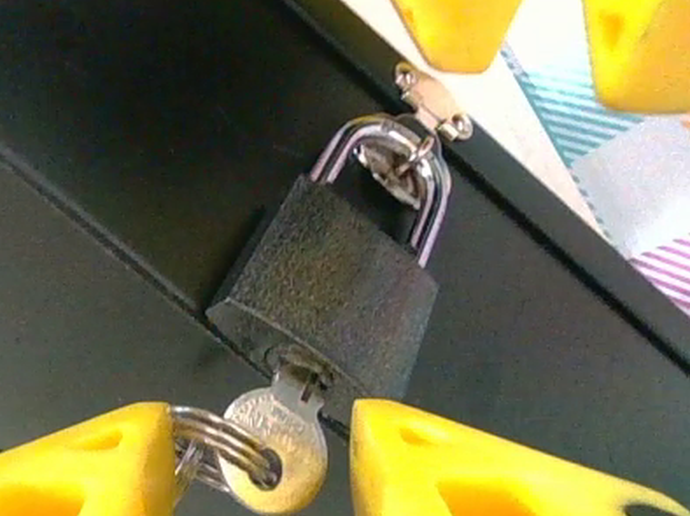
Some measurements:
Query: If something is placed just left of the key seen at <286, 446> in the picture, is it on the side of the key seen at <286, 446> that faces the hasp seen at <431, 98>? Return JSON.
Result: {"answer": "no"}
Query: If the key seen at <286, 446> were turned to face away from the hasp seen at <431, 98>, which way would it face in the image, left or right? Return JSON.
Result: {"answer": "left"}
Query: Where, left or right, would the dark box seen at <14, 72> be in a left-right mirrored copy of the picture? Return JSON.
Result: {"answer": "right"}
